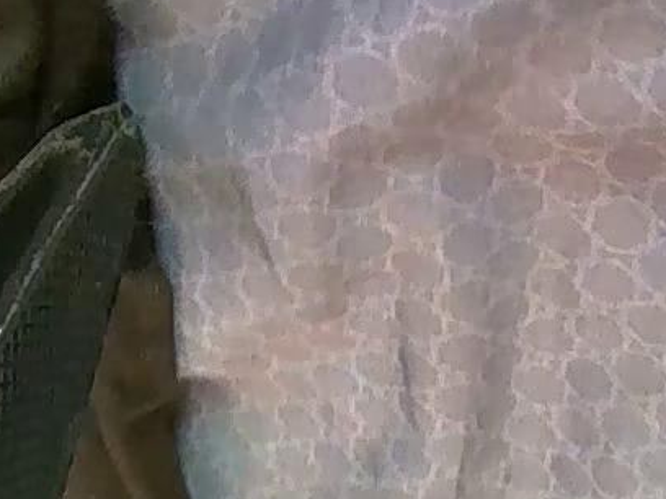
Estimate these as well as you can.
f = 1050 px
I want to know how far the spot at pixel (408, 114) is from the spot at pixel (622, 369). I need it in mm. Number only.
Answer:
51
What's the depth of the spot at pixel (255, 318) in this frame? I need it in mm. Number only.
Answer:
152
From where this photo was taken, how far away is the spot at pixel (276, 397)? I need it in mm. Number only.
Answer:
163
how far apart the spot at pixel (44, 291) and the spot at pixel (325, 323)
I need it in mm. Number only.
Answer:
63
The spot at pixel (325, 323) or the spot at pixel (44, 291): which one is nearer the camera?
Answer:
spot at pixel (44, 291)
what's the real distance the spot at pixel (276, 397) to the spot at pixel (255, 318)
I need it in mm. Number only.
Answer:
17
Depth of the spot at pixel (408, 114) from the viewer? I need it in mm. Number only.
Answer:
119
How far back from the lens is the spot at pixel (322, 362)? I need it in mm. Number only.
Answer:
156
